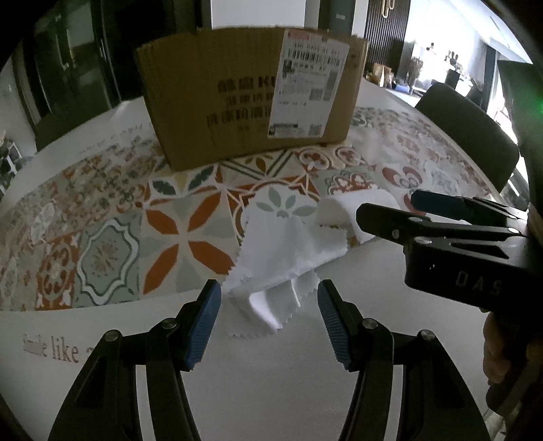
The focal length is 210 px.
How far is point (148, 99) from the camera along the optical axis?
0.138 m

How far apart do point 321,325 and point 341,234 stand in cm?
8.1

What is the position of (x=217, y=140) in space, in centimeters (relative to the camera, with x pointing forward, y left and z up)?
(20.4, 5.5, 9.6)

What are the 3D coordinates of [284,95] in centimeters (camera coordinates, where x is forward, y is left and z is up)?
(18.0, -1.5, 13.7)

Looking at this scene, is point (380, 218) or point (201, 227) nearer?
point (380, 218)

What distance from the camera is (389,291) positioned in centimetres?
14.8

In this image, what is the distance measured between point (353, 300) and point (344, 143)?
217mm

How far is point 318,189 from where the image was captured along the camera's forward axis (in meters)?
0.208

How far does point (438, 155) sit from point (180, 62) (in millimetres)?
427

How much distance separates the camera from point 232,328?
0.133 meters

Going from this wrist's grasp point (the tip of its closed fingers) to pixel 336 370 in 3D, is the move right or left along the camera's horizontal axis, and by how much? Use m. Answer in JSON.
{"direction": "right", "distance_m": 0.047}

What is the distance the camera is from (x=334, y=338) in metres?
0.082

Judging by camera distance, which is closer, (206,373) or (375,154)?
(206,373)

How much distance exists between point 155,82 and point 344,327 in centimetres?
21.9

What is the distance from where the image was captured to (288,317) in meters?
0.139

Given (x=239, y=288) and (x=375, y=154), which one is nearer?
(x=239, y=288)

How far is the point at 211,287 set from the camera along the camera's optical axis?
0.348ft

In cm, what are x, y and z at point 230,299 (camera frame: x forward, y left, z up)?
(14.5, 2.8, -5.0)

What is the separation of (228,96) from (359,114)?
287mm

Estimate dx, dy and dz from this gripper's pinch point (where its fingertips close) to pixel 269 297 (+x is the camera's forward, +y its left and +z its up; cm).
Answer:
(1.2, 0.0, -1.3)

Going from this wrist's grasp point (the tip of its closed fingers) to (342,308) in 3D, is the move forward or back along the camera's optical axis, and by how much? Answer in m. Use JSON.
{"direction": "back", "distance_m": 0.044}

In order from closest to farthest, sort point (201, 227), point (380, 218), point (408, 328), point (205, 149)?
1. point (380, 218)
2. point (408, 328)
3. point (201, 227)
4. point (205, 149)

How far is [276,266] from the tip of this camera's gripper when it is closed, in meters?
0.019

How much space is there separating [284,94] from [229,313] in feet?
0.675

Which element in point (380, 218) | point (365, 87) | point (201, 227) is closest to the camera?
point (380, 218)

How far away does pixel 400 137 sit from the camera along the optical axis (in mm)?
296

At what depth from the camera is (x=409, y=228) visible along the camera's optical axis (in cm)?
8.7
